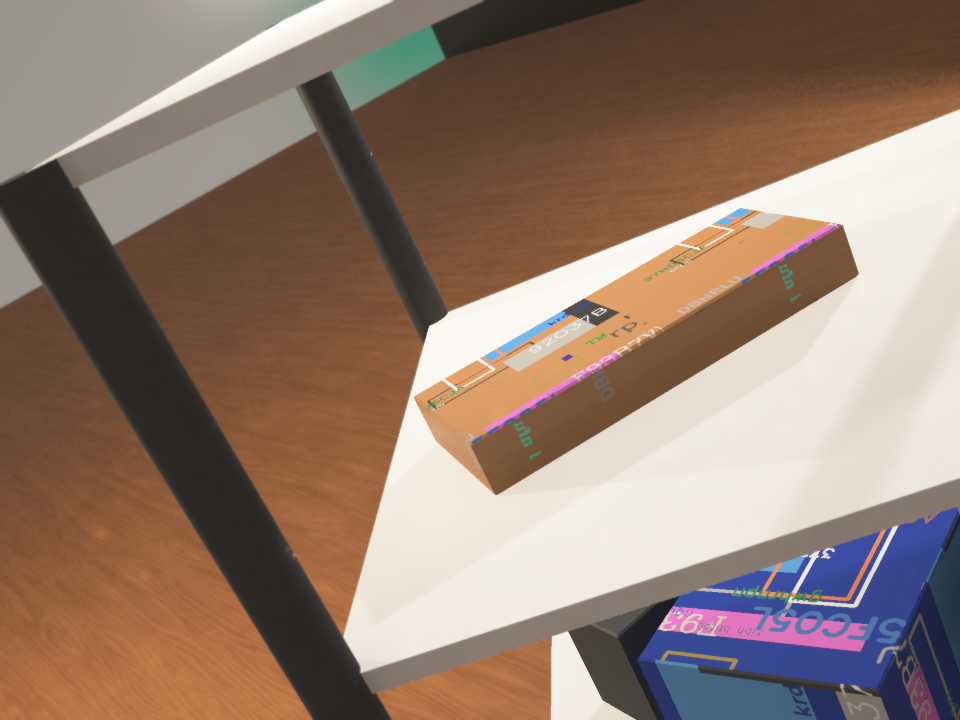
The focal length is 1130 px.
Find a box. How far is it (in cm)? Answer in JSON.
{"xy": [632, 342], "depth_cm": 36.7}
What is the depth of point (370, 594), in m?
0.34
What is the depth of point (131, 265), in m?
4.17
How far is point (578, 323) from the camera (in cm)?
40.2
